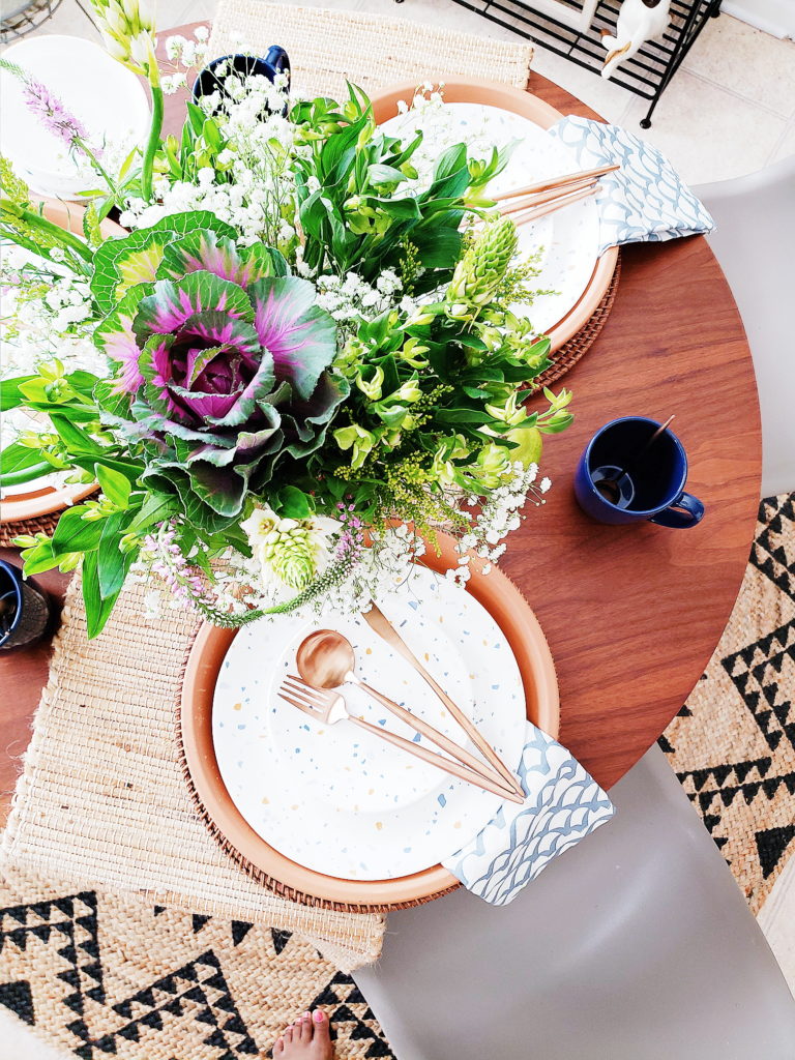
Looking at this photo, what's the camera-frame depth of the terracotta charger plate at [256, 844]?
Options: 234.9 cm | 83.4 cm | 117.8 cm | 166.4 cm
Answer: 83.4 cm
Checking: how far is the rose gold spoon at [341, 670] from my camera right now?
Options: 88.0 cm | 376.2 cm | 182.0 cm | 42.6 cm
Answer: 88.0 cm
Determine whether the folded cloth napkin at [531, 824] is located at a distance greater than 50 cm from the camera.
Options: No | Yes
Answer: Yes
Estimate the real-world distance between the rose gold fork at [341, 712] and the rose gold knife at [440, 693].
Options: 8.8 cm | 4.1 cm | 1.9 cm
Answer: 8.8 cm
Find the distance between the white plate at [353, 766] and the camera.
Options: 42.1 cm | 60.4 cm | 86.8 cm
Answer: 86.8 cm
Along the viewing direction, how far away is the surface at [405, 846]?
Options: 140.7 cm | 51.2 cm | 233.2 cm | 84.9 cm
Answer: 84.9 cm
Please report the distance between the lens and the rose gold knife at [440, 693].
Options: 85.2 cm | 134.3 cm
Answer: 85.2 cm
